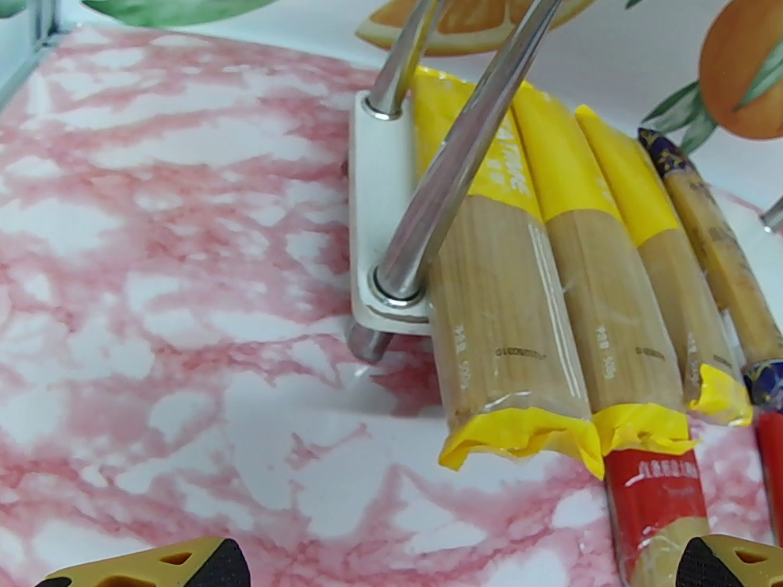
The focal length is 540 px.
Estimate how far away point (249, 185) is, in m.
0.363
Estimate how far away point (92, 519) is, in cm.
20.2
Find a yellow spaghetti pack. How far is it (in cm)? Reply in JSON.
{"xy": [511, 378], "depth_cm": 22.8}
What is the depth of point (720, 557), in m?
0.077
